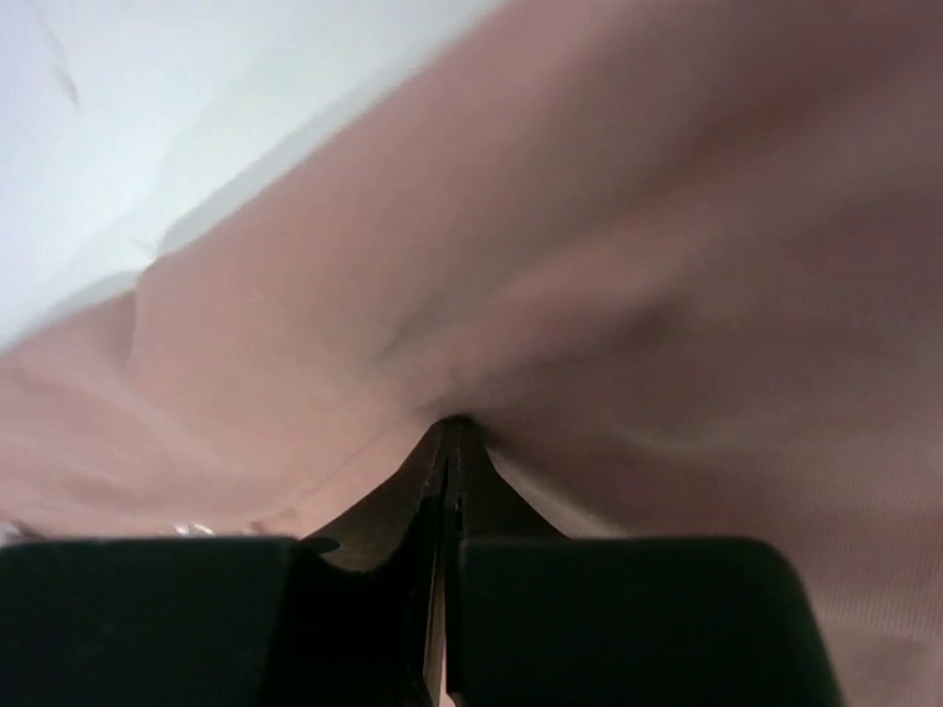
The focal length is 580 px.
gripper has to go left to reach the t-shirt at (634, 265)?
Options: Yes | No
No
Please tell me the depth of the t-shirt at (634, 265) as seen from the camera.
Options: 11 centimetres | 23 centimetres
11 centimetres
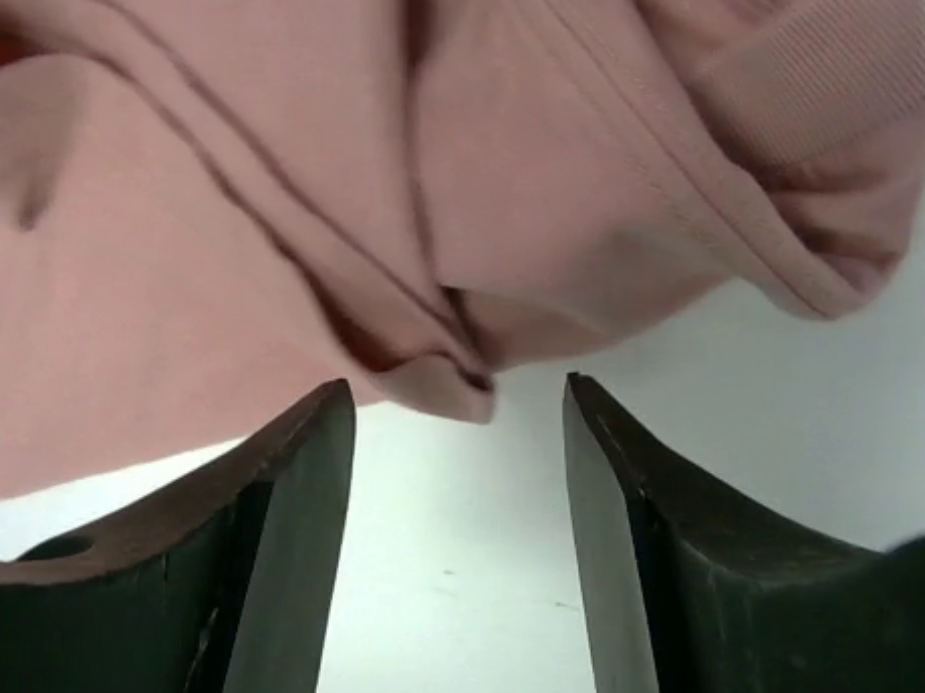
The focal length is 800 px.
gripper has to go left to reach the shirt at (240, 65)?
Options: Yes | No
Yes
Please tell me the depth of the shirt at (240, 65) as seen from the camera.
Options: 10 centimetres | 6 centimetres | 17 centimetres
17 centimetres
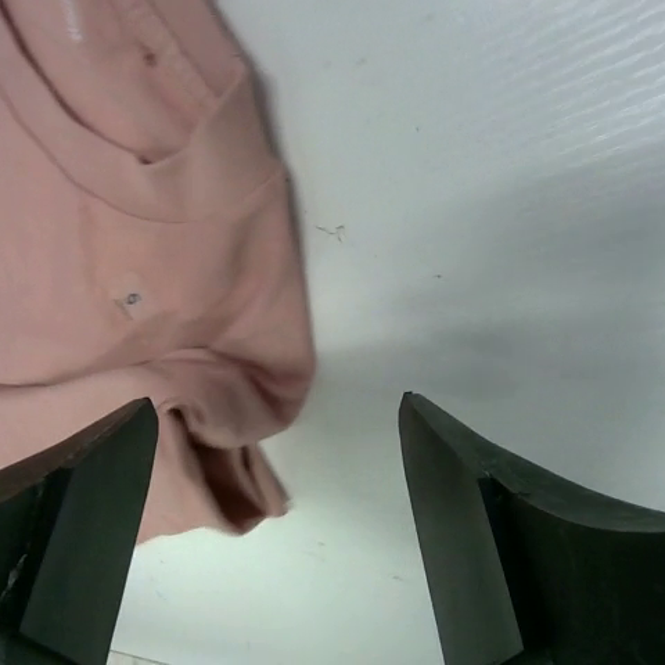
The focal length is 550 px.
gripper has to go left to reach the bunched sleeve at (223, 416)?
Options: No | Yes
Yes
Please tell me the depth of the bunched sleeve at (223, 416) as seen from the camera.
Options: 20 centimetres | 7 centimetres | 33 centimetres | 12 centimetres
20 centimetres
